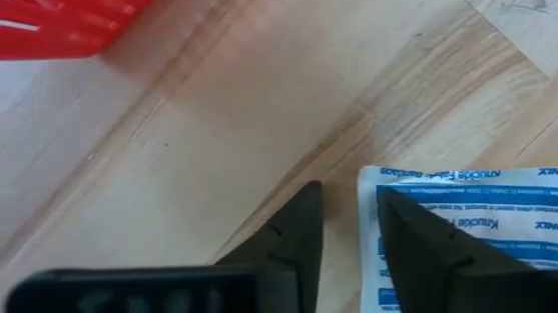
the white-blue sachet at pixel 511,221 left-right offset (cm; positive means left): -5.0
